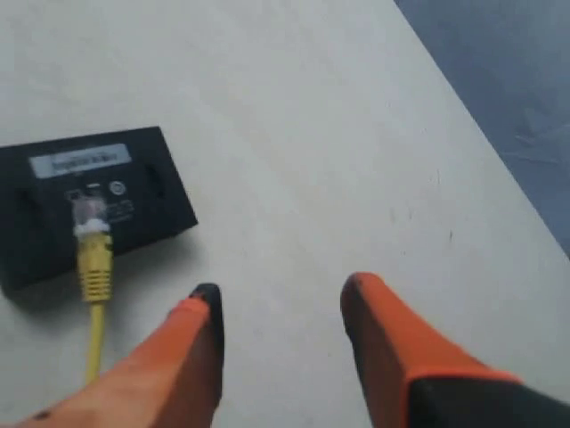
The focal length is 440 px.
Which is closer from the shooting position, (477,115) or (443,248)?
(443,248)

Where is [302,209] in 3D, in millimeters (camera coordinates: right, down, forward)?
(13, 9, 307)

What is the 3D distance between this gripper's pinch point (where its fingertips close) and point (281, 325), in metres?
0.148

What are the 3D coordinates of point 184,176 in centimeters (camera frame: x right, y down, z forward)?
(-5.6, -1.1, 24.7)

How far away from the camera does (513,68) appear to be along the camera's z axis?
1.897ft

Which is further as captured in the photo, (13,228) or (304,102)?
(304,102)

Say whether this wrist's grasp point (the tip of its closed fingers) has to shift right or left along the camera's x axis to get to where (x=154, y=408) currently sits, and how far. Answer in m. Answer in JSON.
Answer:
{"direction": "left", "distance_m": 0.020}

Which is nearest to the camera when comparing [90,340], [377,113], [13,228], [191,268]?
[13,228]

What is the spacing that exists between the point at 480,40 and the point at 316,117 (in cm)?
35.5

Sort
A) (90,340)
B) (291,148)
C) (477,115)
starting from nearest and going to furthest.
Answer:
(90,340), (291,148), (477,115)

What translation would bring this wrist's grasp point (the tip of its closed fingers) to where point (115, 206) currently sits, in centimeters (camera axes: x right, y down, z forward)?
(-7.5, -3.0, 7.3)

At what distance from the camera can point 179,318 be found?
3.76 inches

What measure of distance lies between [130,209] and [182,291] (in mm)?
54

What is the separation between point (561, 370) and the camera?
50.2 cm

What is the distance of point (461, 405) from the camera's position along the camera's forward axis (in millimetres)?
63

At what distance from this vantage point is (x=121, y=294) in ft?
0.678

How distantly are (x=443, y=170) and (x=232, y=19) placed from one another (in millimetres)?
268

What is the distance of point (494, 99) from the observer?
2.008ft

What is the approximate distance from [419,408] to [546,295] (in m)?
0.558

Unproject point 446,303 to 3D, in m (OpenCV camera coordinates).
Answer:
(0.144, 0.094, 0.391)

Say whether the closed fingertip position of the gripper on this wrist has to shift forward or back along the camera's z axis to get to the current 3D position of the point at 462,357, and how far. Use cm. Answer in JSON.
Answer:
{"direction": "back", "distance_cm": 4.1}

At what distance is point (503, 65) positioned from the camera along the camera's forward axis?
58.3cm

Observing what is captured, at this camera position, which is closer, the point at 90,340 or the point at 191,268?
the point at 90,340

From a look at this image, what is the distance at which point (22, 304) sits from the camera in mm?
181

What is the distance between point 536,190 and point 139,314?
633 millimetres

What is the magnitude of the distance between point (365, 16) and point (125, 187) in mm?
345

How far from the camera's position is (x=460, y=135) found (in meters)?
0.512
